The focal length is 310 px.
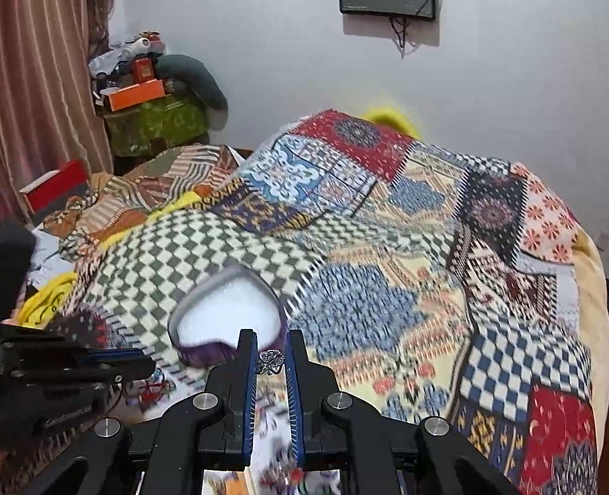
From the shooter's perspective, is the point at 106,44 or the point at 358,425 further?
the point at 106,44

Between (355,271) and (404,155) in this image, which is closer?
(355,271)

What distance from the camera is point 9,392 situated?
0.081 m

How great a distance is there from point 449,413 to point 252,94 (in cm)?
164.2

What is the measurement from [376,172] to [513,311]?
38.7 cm

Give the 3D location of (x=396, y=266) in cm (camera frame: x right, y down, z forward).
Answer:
(10.5, 2.1, 34.5)

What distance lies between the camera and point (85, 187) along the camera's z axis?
0.971 m

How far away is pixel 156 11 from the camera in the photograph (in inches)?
53.29

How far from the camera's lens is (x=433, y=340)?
0.232 metres

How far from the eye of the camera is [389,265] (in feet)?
1.132

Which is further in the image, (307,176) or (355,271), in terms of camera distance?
(307,176)

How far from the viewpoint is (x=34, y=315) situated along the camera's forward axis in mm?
454

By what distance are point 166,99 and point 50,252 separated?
3.501 feet

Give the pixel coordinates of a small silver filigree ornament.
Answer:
[271, 362]

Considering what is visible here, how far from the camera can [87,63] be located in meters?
1.278

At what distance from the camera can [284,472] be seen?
0.155 metres

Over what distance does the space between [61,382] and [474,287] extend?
41.6cm

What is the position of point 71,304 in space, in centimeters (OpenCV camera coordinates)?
(-31.1, 7.4, 33.5)
